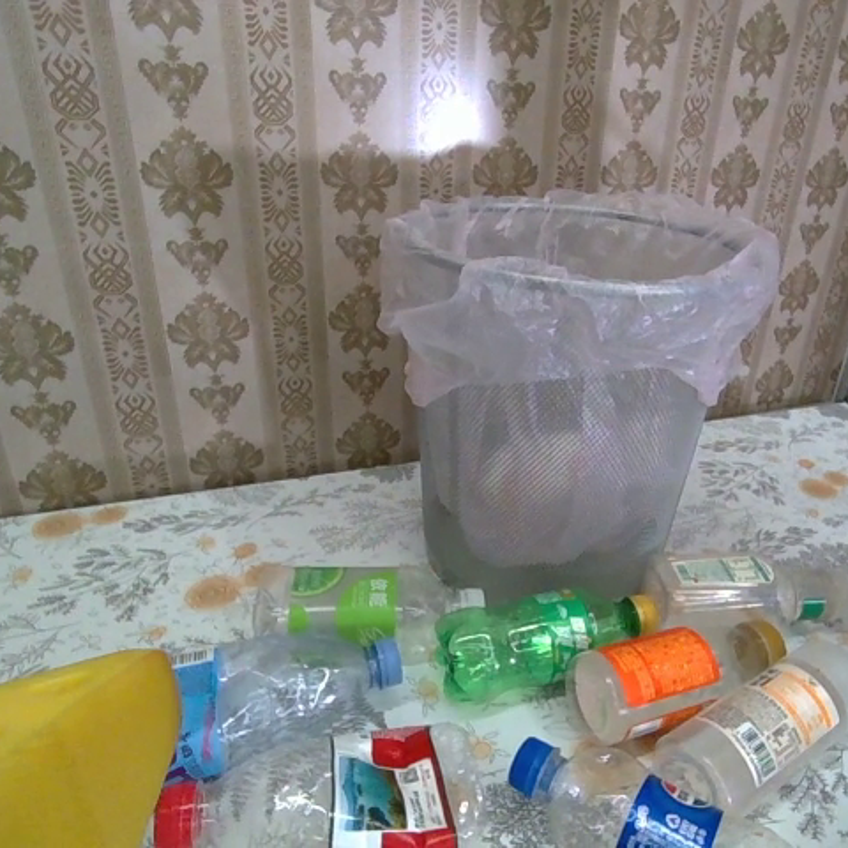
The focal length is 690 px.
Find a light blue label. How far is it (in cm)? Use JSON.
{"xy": [666, 820], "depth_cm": 34.2}
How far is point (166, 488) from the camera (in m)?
0.667
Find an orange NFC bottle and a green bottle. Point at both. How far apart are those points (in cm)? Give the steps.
Orange NFC bottle: pixel (635, 688), depth: about 41.6 cm
Green bottle: pixel (518, 645), depth: about 45.6 cm
Difference in the image plane: about 7.1 cm
Depth difference = 45.6 - 41.6 = 4.0 cm
Total distance = sqrt(difference in the image plane^2 + depth difference^2) = sqrt(7.1^2 + 4.0^2) = 8.1 cm
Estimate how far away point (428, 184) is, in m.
0.639
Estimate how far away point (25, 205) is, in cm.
52.1
